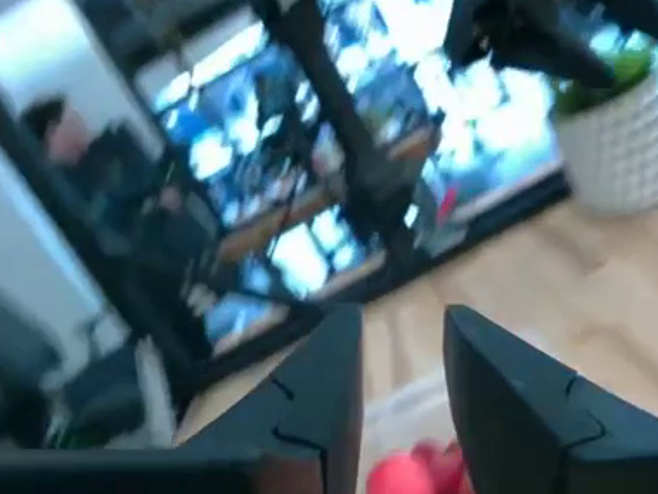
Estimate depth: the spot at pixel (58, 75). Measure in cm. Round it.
Around 292 centimetres.
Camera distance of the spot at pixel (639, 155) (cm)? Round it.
Around 56 centimetres.
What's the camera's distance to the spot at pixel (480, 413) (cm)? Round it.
Around 8 centimetres.
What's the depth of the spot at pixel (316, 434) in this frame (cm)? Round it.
Around 6 centimetres.
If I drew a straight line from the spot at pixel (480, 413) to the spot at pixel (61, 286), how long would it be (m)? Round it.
Around 3.15 metres.
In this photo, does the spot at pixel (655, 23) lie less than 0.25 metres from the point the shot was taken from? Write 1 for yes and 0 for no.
0
